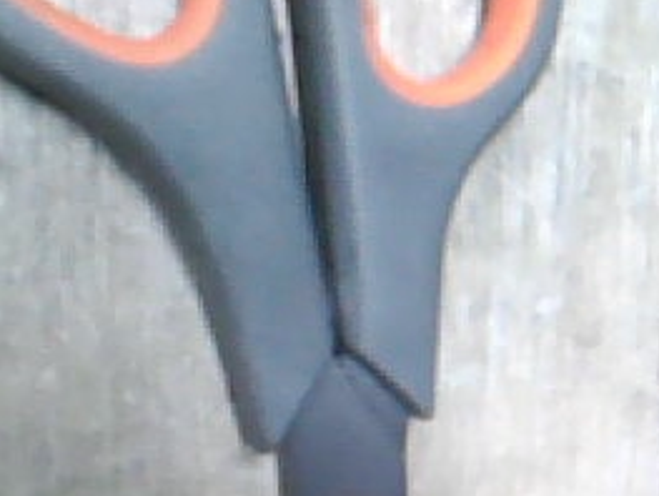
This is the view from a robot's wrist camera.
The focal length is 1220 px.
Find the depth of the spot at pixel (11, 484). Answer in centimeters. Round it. 15 cm
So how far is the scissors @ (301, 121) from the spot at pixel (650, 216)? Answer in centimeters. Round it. 6 cm
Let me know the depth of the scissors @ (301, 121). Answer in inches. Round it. 6 in
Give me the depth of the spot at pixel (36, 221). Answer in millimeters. 144 mm
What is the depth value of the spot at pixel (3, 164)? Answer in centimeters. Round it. 14 cm
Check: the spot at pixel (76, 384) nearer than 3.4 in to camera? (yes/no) No
